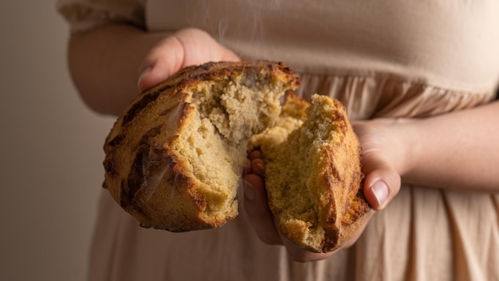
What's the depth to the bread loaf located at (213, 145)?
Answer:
around 66.7 cm
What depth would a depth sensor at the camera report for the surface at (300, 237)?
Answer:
around 63.3 cm
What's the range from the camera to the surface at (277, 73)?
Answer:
around 68.6 cm
